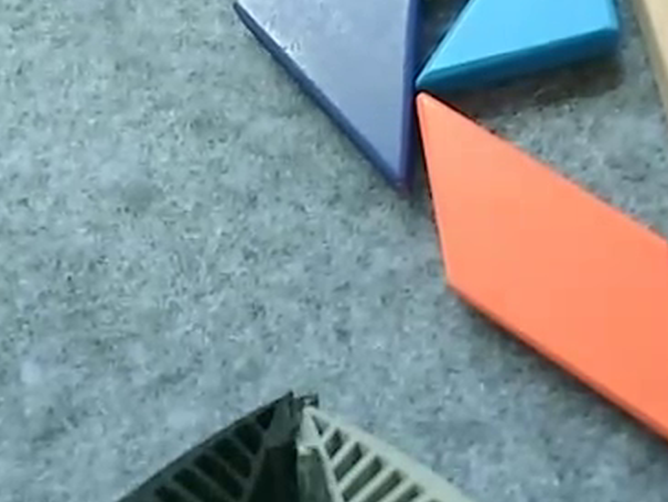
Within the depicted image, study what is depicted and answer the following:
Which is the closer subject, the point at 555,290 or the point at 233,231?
the point at 555,290

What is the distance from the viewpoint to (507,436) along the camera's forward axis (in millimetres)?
137

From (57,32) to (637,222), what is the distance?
0.395 ft

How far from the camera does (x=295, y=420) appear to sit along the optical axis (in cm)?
12.3

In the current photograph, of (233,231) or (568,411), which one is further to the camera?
(233,231)

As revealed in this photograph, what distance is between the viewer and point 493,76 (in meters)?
0.142

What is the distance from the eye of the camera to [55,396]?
0.520ft

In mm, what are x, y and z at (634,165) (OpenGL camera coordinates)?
(51, 14, -140)

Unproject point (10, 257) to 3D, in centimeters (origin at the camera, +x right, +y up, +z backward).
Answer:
(-6.5, -0.1, -16.6)

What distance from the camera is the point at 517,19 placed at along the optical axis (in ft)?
0.459

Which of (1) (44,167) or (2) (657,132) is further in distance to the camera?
(1) (44,167)

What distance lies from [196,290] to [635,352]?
0.257ft

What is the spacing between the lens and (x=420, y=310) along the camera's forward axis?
0.144 m

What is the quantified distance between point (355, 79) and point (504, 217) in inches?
1.40

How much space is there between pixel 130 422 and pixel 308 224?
0.050 meters

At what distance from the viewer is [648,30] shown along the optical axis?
0.140m

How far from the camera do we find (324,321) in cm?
14.8

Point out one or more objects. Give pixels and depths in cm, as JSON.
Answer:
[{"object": "orange parallelogram", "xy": [564, 270], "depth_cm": 13.0}]
